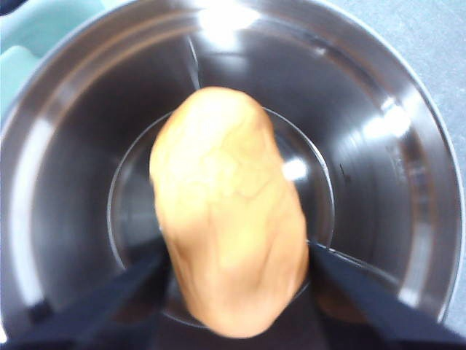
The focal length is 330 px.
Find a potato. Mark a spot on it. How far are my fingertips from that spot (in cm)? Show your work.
Where the fingertips would meet: at (241, 252), depth ≈ 12.3 cm
Potato: at (229, 211), depth ≈ 9.3 cm
Forward = object depth − fingertip depth = 9.3 − 12.3 = -3.0 cm
Right of the fingertips ≈ -0.4 cm
Down from the fingertips ≈ -1.9 cm
Distance = √(forward² + right² + down²) = √((-3.0)² + (-0.4)² + (-1.9)²) = 3.6 cm
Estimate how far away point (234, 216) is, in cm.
9.3
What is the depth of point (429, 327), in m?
0.070
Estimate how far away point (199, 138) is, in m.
0.098
